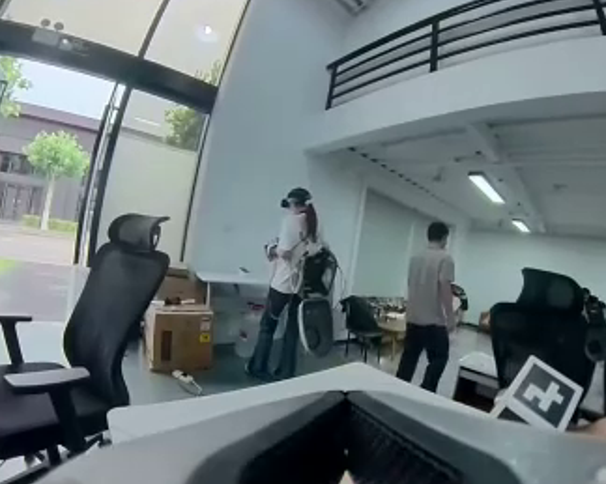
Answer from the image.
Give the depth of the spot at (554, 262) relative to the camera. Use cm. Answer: about 380.3 centimeters
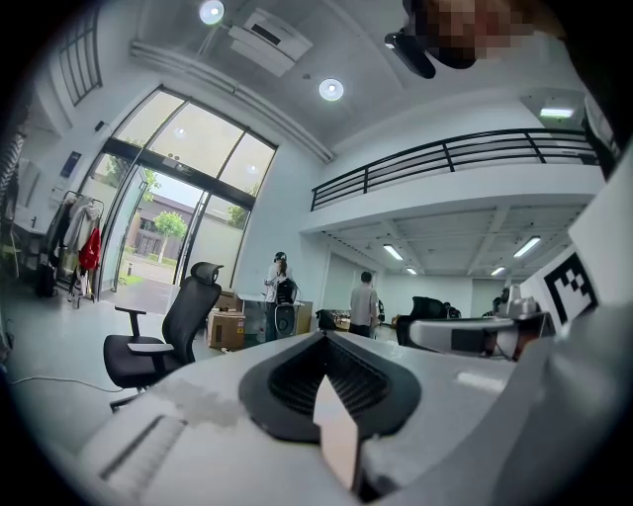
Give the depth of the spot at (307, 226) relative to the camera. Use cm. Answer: about 317.0 centimeters
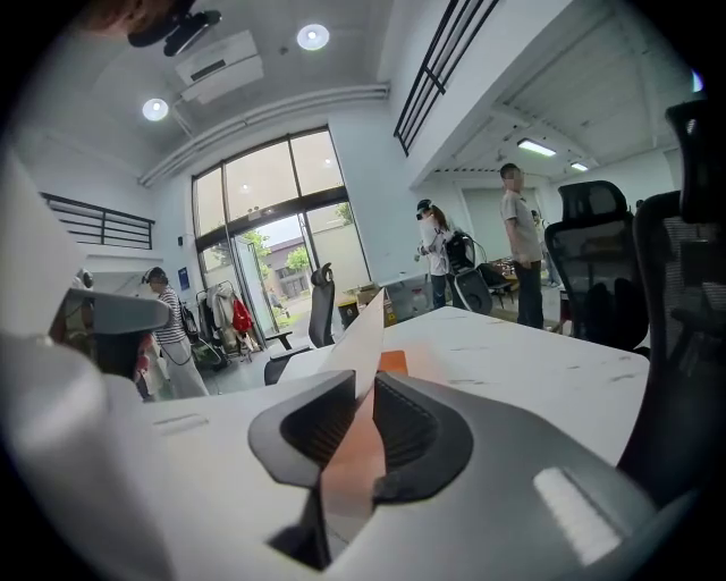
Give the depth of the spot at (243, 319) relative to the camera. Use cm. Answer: about 242.8 centimeters
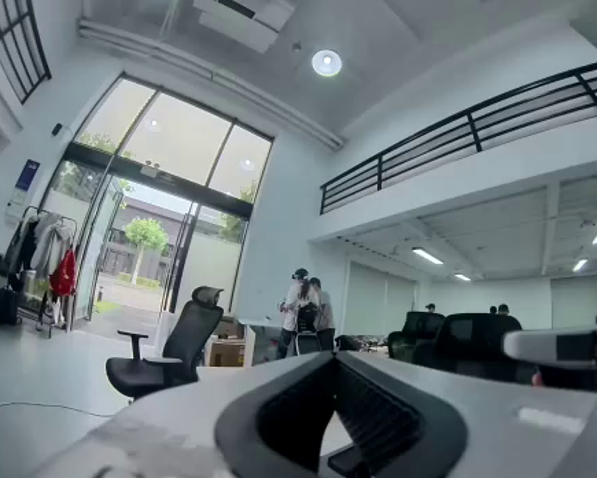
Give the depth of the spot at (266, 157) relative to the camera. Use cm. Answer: about 403.4 centimeters
